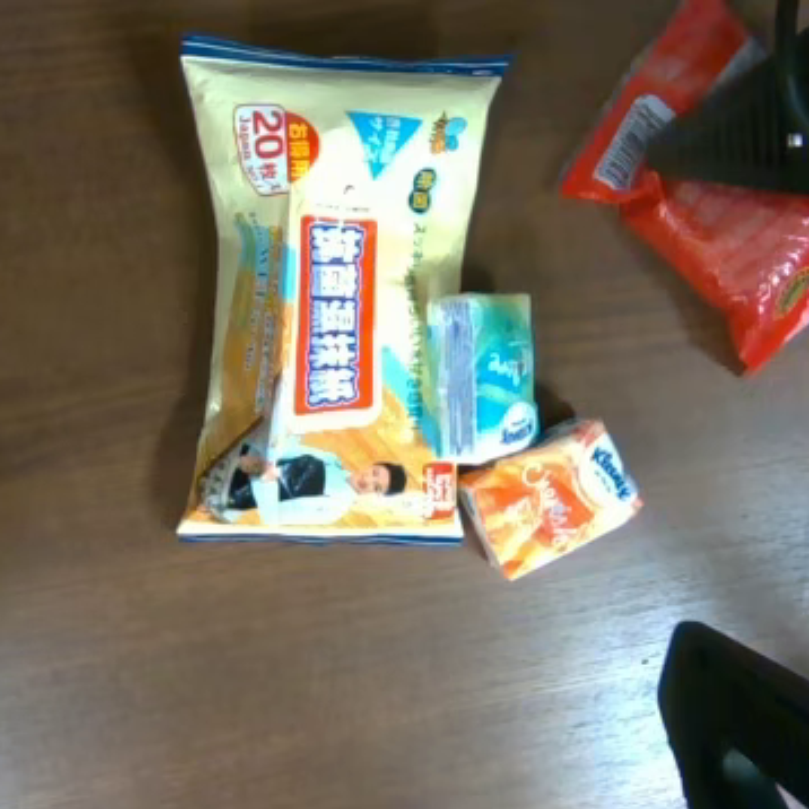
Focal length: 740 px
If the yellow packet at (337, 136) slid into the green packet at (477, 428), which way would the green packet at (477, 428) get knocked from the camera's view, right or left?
right
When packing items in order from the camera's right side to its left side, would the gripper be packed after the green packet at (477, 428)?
yes
